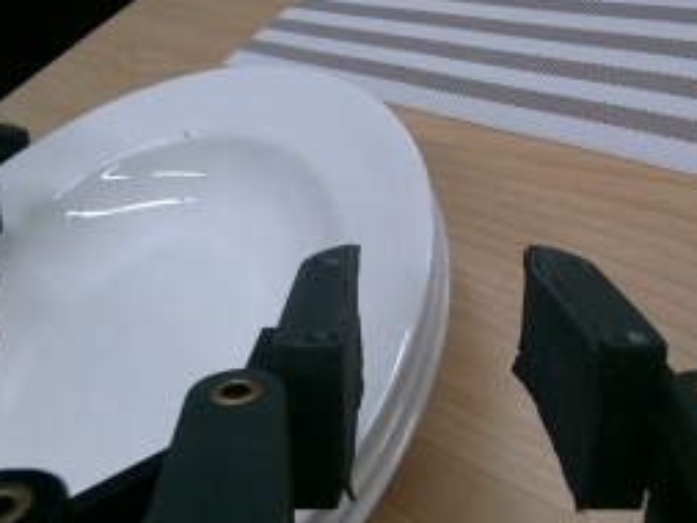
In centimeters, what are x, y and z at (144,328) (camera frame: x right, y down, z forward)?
(-7.1, 2.4, 21.6)

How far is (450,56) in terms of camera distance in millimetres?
284

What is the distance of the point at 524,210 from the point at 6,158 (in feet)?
0.692

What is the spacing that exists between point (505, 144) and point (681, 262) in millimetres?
85

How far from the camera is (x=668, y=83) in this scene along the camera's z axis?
0.223m

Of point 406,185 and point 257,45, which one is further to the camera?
point 257,45

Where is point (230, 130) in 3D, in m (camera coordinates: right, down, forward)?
(-0.043, -0.048, 0.225)

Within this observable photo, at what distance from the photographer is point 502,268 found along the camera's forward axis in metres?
0.198

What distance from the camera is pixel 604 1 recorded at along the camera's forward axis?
0.885ft

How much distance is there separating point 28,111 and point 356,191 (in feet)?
1.080

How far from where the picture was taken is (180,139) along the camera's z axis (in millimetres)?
234

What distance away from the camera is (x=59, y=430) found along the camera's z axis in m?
0.201

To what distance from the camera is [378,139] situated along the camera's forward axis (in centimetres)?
18.7

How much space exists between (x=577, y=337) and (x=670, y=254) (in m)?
0.126

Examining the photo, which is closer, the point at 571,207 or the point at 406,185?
the point at 406,185

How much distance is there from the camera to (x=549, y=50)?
26.1 cm

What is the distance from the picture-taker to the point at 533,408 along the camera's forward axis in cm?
16.5

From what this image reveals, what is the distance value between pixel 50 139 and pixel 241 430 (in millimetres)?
231

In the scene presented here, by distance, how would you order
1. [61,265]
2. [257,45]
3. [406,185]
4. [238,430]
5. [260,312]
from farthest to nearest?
[257,45]
[61,265]
[260,312]
[406,185]
[238,430]

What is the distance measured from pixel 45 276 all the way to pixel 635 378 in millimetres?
226

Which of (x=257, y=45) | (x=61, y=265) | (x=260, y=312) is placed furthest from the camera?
(x=257, y=45)

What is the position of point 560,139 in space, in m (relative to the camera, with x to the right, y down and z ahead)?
(0.082, -0.047, 0.225)
